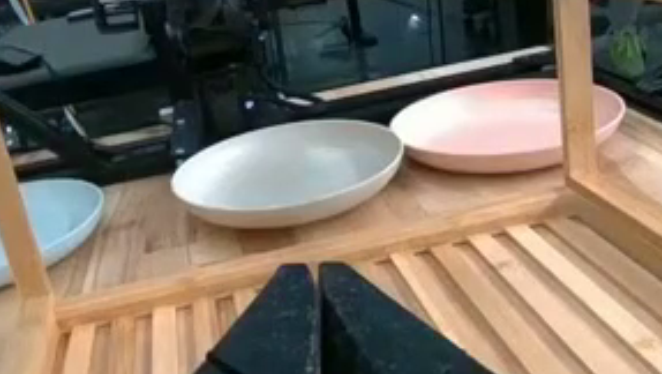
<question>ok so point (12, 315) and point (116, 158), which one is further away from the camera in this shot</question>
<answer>point (116, 158)</answer>
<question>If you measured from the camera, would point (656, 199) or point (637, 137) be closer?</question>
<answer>point (656, 199)</answer>
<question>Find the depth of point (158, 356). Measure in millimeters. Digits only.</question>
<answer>425</answer>
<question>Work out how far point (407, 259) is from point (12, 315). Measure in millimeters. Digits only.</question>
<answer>274</answer>
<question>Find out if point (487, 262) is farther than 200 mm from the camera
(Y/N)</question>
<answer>Y</answer>
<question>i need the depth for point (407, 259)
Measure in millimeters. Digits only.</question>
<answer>504</answer>
